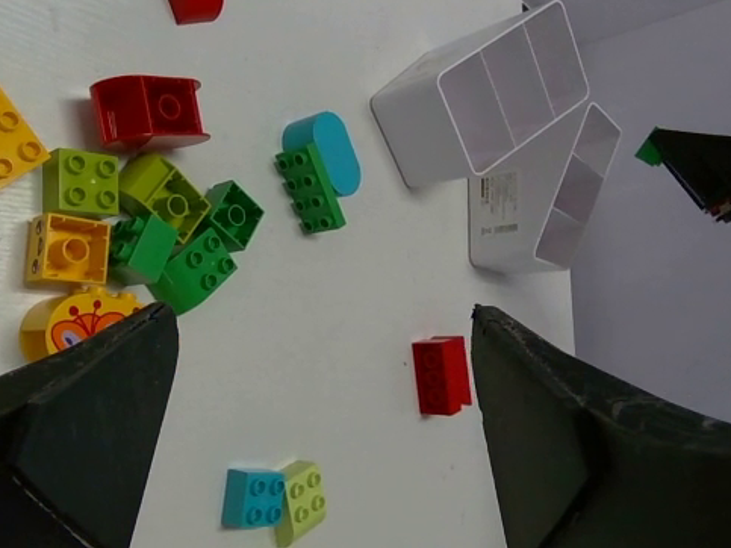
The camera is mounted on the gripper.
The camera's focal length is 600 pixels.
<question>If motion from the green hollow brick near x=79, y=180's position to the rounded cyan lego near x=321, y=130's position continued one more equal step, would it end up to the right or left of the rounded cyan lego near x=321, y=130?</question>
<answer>right</answer>
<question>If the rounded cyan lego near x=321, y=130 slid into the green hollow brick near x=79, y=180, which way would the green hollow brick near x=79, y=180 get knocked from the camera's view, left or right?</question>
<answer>left</answer>
